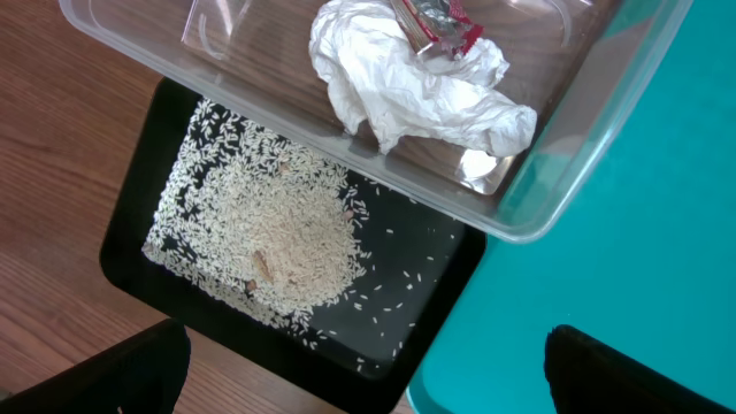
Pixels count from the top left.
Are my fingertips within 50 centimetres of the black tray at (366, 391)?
Yes.

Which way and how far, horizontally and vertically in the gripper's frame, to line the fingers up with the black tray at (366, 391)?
0.3 centimetres left and 21.1 centimetres down.

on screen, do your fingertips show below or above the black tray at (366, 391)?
Above.

